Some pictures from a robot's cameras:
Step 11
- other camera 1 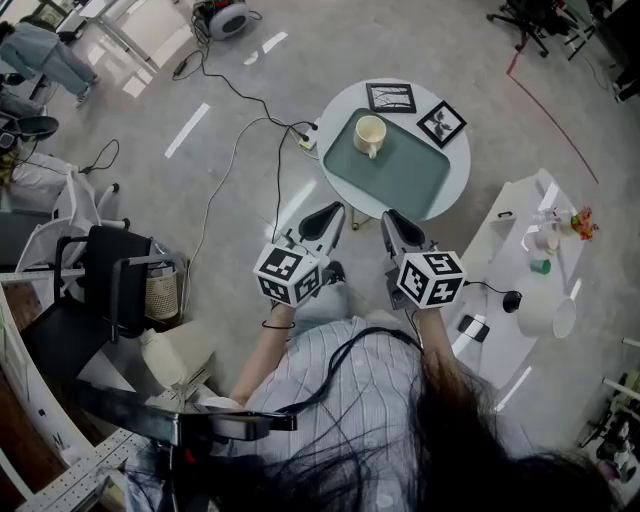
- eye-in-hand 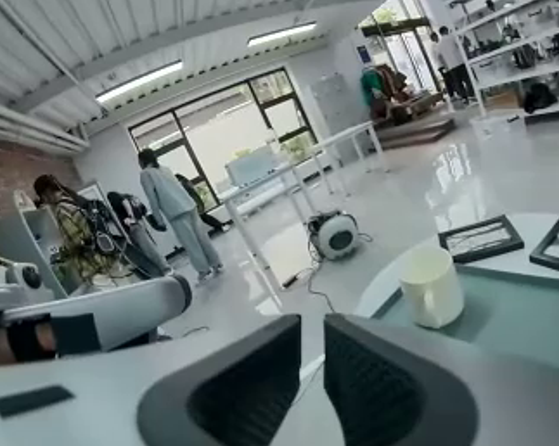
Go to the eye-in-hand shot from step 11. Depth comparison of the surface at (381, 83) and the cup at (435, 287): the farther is the surface at (381, 83).
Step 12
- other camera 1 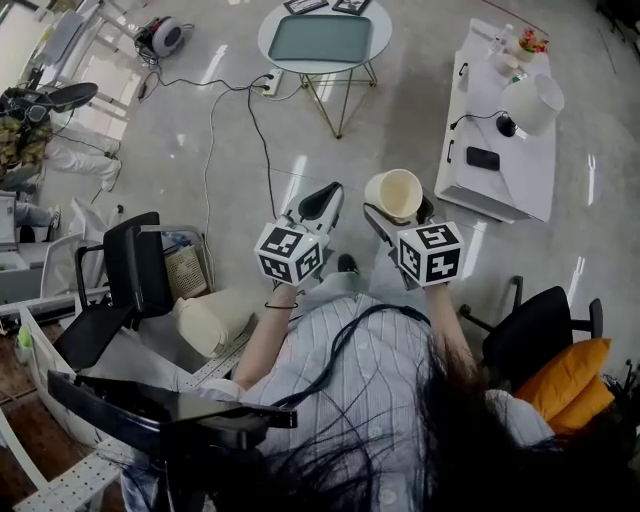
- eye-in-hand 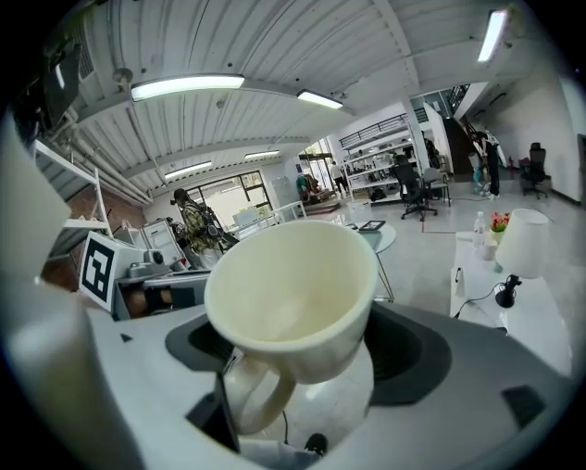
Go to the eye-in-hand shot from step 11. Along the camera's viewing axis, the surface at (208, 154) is 4.93 metres out.
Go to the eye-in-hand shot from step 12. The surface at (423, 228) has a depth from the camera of 1.63 metres.
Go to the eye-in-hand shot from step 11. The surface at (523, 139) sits 2.03 metres from the camera.
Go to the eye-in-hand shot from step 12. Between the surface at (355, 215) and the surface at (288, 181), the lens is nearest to the surface at (355, 215).
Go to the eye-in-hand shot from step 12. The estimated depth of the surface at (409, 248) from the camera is 1.41 metres.
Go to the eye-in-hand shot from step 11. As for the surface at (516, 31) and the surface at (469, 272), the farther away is the surface at (516, 31).
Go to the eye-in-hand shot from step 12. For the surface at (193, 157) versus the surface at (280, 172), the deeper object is the surface at (280, 172).
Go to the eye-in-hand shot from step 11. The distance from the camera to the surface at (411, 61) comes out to 4.60 metres.
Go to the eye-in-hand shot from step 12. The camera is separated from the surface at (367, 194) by 3.55 metres.
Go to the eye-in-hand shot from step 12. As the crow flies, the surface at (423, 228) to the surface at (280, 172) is 5.44 metres.
